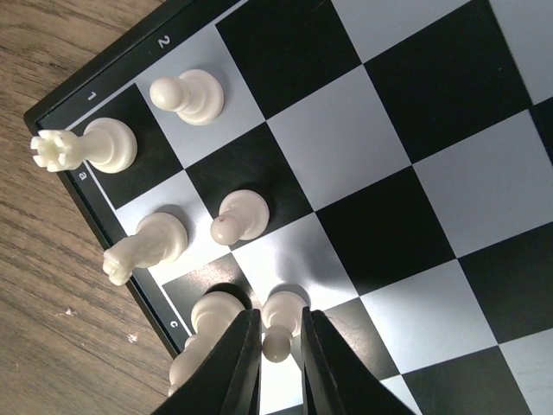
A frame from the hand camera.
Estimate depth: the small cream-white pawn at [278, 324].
9.9 cm.
